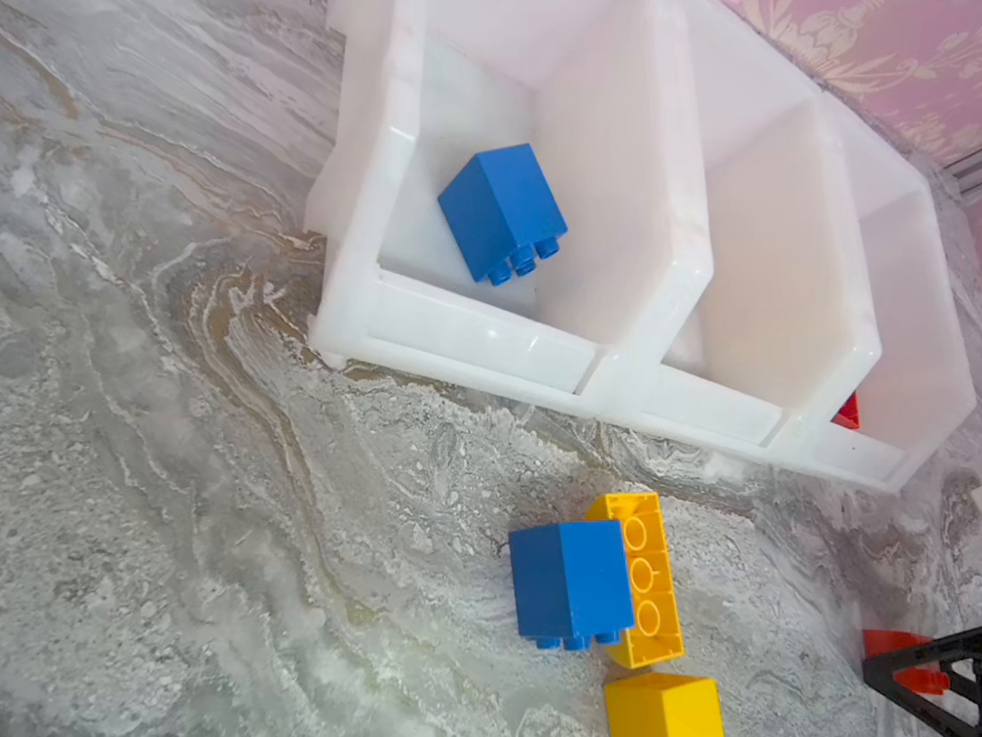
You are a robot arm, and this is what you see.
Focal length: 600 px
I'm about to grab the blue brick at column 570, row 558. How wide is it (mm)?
about 43 mm
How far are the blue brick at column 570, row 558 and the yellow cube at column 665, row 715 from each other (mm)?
about 68 mm
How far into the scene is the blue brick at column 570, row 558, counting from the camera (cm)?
about 21.9 cm
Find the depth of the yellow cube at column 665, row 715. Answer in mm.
about 226 mm
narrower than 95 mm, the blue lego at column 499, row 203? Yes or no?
yes
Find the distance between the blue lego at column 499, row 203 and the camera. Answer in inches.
about 9.3 in
